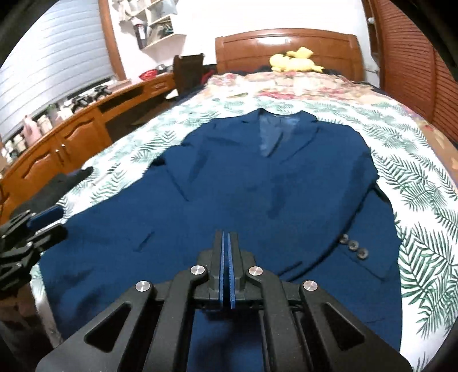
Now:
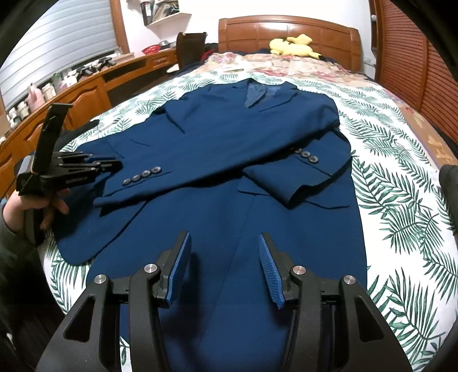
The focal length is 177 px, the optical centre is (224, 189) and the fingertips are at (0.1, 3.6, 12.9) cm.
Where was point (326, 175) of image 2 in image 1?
[377, 279]
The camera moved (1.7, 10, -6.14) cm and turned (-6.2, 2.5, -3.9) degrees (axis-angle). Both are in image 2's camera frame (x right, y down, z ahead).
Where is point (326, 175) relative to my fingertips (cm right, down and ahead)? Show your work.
In image 1: (377, 279)
Lens distortion: too large to triangulate
Depth ≈ 18.2 cm
Right of the camera ≈ 12.0 cm
Down from the camera ≈ -1.7 cm
Offset = (right, down, depth) - fingertips = (12.0, -1.7, 18.2) - (0.1, 3.6, 12.9) = (11.9, -5.3, 5.3) cm
Is that point where the fingertips would close? no
